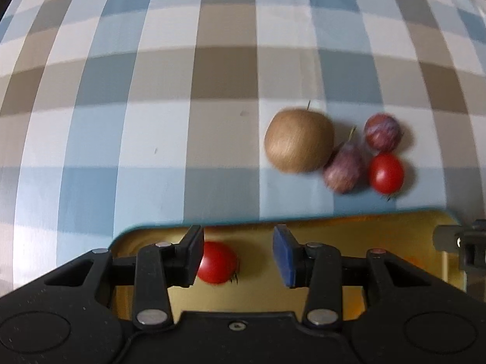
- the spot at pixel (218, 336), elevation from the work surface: 7.1 in
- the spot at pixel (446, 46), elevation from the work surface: 0.0 in
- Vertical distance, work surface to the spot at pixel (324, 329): 7.1 in
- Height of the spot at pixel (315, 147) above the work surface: 1.7 in
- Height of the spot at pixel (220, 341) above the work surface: 7.2 in
